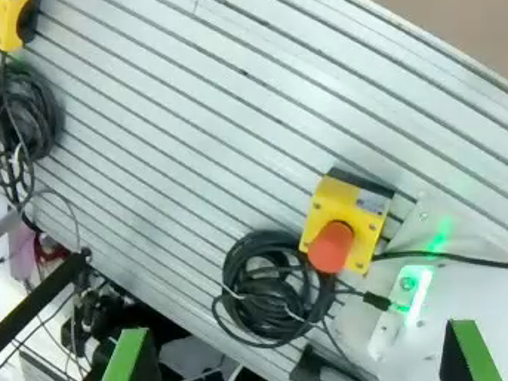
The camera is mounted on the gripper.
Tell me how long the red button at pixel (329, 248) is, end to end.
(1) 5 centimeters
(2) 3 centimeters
1
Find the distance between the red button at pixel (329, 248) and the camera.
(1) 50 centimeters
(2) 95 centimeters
1
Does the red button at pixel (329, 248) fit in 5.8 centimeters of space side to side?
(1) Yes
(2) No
1
